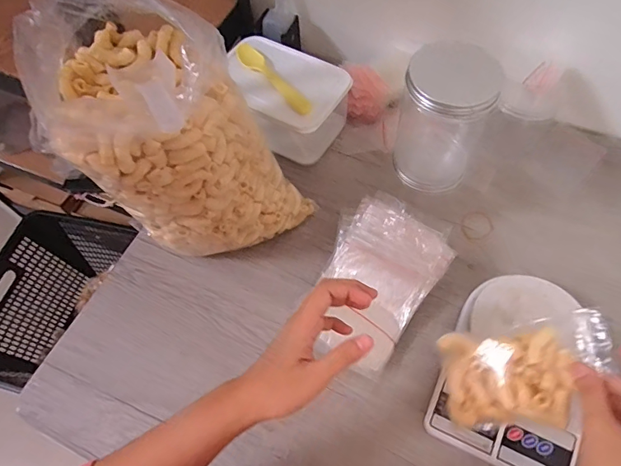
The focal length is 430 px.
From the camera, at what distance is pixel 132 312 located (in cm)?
58.7

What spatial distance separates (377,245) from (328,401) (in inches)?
7.52

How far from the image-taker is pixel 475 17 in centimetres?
74.7

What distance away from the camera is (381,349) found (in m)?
0.51

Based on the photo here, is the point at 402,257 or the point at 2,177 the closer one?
the point at 402,257

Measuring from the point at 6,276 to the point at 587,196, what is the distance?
137.3 centimetres

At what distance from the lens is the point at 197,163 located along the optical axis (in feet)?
1.37

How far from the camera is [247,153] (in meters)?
0.49

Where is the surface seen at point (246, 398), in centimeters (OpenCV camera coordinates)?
(-4.8, 12.5, 32.6)

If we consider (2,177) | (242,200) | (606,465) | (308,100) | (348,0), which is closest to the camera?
(606,465)

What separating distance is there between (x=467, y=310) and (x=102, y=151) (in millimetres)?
429

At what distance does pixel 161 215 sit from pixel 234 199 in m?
0.08

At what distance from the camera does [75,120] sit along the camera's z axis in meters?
0.36

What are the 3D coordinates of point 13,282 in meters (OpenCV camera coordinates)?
(-0.824, 0.138, 1.222)

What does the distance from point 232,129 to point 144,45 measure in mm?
138

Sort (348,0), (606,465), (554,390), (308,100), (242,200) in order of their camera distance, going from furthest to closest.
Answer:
1. (348,0)
2. (308,100)
3. (242,200)
4. (554,390)
5. (606,465)

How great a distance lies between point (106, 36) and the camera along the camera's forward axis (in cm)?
45.9

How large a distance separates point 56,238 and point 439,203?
1.15 meters

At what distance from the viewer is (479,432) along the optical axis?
468 mm

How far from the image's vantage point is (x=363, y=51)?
0.78 metres

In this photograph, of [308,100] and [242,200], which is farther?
[308,100]

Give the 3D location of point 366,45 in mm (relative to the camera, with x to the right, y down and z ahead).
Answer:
(103, -341, 779)

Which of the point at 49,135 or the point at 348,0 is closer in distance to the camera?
the point at 49,135
